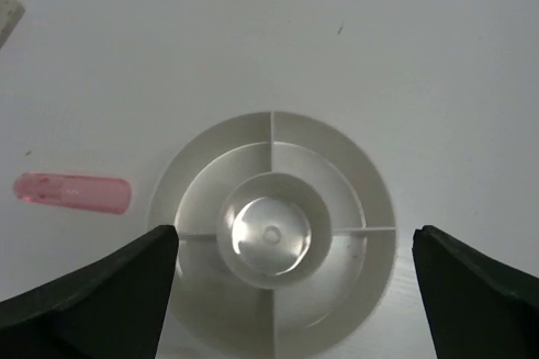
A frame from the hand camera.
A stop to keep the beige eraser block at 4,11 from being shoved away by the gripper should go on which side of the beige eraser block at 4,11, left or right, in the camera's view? left
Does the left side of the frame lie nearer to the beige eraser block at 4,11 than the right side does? yes
